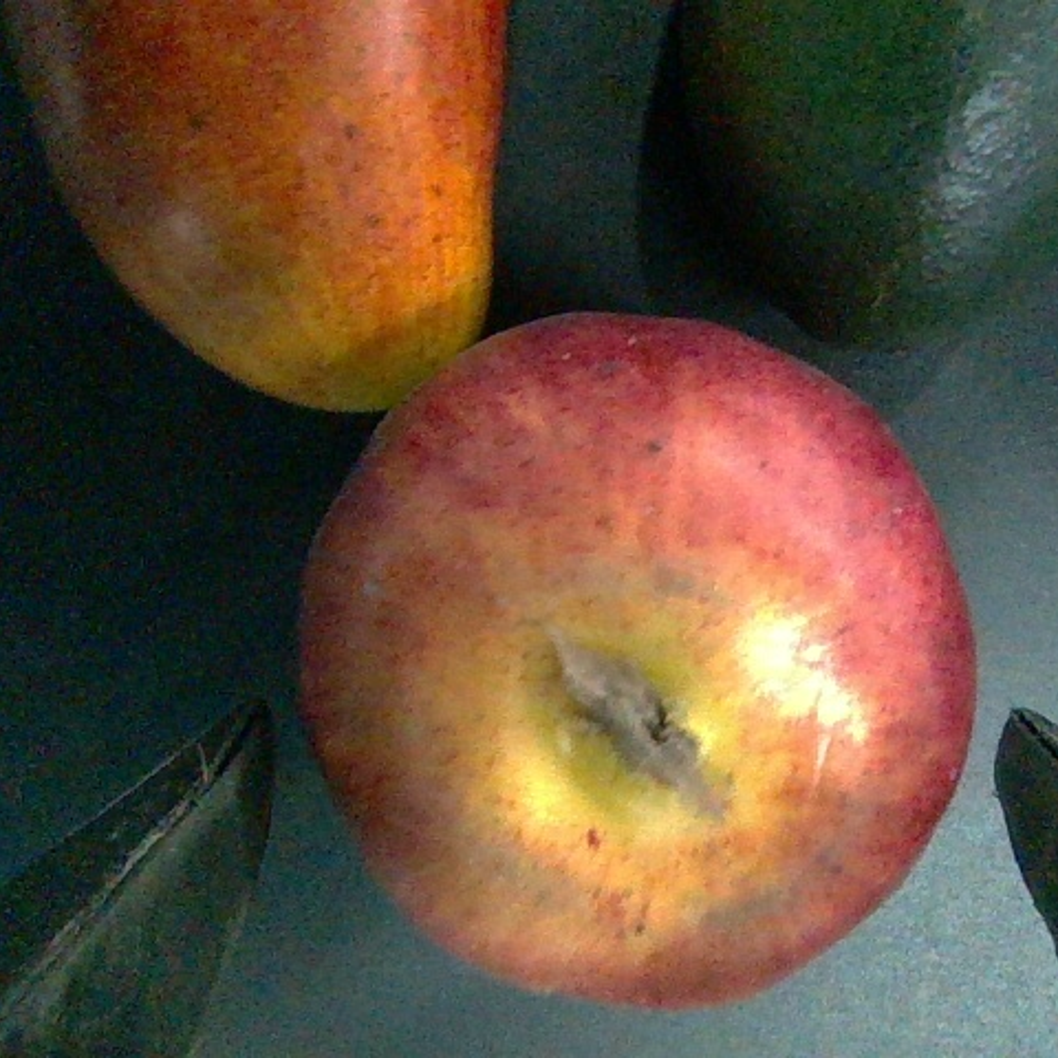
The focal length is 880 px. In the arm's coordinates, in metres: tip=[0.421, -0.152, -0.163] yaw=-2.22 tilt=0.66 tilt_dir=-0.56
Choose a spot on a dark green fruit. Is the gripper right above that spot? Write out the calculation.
Dark green fruit: at (915, 144)
Going straight down, the gripper lands at: (631, 736)
Error right in the picture ≈ 0.031 m
Error up in the picture ≈ 0.067 m
Picture right, in the arm's axes = (cos(yaw), sin(yaw)) = (cos(-2.22), sin(-2.22)) = (-0.605, -0.797)
Picture up, in the arm's axes = (-sin(yaw), cos(yaw)) = (0.797, -0.605)
Move = error right * picture right + error up * picture up = 0.031 * (-0.605, -0.797) + 0.067 * (0.797, -0.605) = (0.035, -0.065) m
New position = tip + move = (0.421, -0.152) + (0.035, -0.065) = (0.456, -0.217) m
Distance to move = sqrt(0.035^2 + (-0.065)^2) = 0.074 m
Lined up (within 0.02 m)? 0.074 >= 0.02, so no
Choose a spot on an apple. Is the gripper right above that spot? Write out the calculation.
Apple: at (642, 662)
Going straight down, the gripper lands at: (631, 736)
Error right in the picture ≈ 0.000 m
Error up in the picture ≈ 0.009 m
Picture right, in the arm's axes = (cos(yaw), sin(yaw)) = (cos(-2.22), sin(-2.22)) = (-0.605, -0.797)
Picture up, in the arm's axes = (-sin(yaw), cos(yaw)) = (0.797, -0.605)
Move = error right * picture right + error up * picture up = 0.000 * (-0.605, -0.797) + 0.009 * (0.797, -0.605) = (0.007, -0.005) m
New position = tip + move = (0.421, -0.152) + (0.007, -0.005) = (0.428, -0.157) m
Distance to move = sqrt(0.007^2 + (-0.005)^2) = 0.009 m
Lined up (within 0.02 m)? 0.009 < 0.02, so yes
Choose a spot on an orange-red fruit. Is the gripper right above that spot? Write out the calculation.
Orange-red fruit: at (287, 188)
Going straight down, the gripper lands at: (631, 736)
Error right in the picture ≈ -0.040 m
Error up in the picture ≈ 0.060 m
Picture right, in the arm's axes = (cos(yaw), sin(yaw)) = (cos(-2.22), sin(-2.22)) = (-0.605, -0.797)
Picture up, in the arm's axes = (-sin(yaw), cos(yaw)) = (0.797, -0.605)
Move = error right * picture right + error up * picture up = -0.040 * (-0.605, -0.797) + 0.060 * (0.797, -0.605) = (0.072, -0.004) m
New position = tip + move = (0.421, -0.152) + (0.072, -0.004) = (0.493, -0.156) m
Distance to move = sqrt(0.072^2 + (-0.004)^2) = 0.072 m
Lined up (within 0.02 m)? 0.072 >= 0.02, so no
